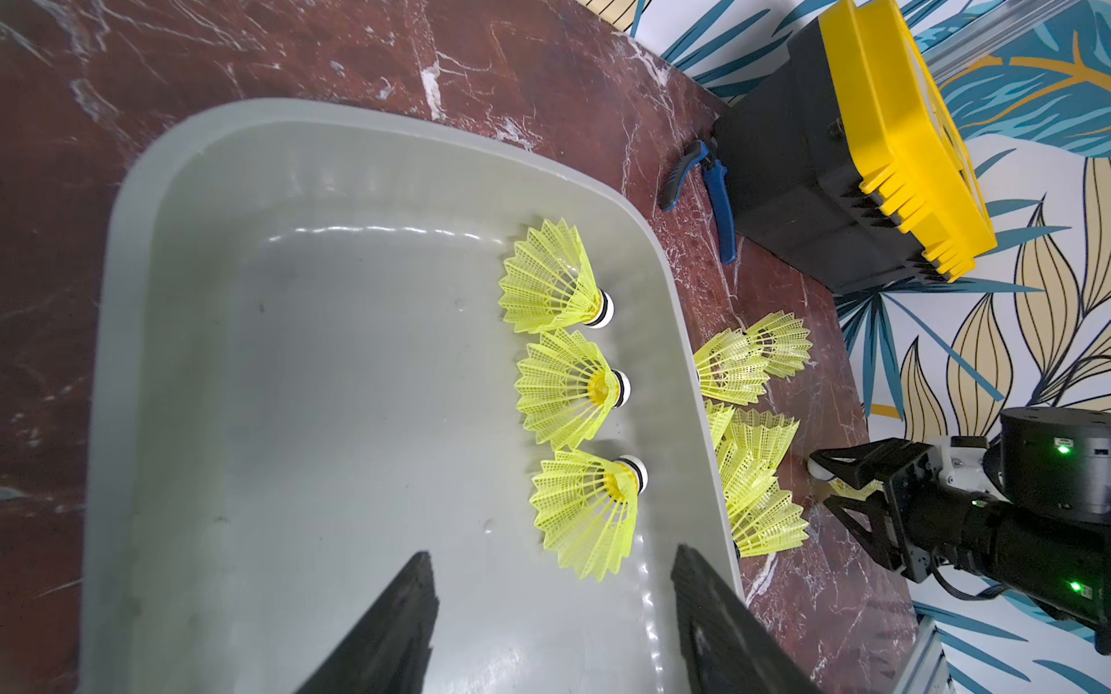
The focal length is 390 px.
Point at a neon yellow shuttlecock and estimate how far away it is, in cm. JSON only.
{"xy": [588, 487], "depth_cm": 23.6}
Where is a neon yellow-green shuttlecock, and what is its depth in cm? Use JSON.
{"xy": [731, 365], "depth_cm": 31.8}
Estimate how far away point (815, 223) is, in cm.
43.5
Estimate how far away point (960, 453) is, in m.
0.364
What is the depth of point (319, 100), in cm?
21.0
